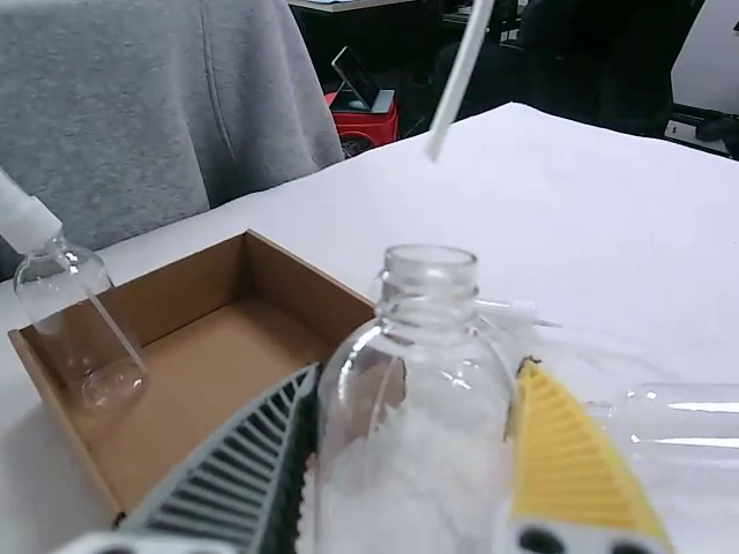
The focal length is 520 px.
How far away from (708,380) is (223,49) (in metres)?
0.496

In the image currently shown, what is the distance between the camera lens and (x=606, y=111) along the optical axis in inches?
60.13

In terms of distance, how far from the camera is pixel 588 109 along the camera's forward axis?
1.545 metres

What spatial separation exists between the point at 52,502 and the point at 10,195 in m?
0.166

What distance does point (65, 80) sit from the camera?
43.4cm

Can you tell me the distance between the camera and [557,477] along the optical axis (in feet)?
0.296

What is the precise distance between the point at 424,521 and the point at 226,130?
1.731 ft

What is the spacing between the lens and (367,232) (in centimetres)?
50.2

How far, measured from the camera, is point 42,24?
1.335 feet

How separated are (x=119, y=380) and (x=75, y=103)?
257mm

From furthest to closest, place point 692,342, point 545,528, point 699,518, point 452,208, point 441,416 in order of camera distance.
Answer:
point 452,208 → point 692,342 → point 699,518 → point 441,416 → point 545,528

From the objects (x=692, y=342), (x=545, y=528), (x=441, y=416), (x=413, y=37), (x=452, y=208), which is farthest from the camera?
(x=413, y=37)

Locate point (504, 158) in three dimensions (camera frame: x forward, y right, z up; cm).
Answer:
(61.7, 15.4, 14.1)

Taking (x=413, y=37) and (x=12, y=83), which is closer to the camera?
(x=12, y=83)

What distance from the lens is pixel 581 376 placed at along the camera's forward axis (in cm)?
32.7

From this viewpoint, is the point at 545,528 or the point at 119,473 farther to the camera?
the point at 119,473

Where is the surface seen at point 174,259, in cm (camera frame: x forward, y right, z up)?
(49.4, -18.7, 1.8)

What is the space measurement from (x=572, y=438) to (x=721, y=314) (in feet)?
1.108

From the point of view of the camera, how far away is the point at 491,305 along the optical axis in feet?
1.260

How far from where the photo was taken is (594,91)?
1516 millimetres

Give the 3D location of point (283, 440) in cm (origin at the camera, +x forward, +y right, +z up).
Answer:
(9.9, -1.7, -3.1)

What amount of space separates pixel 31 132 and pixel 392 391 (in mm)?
457
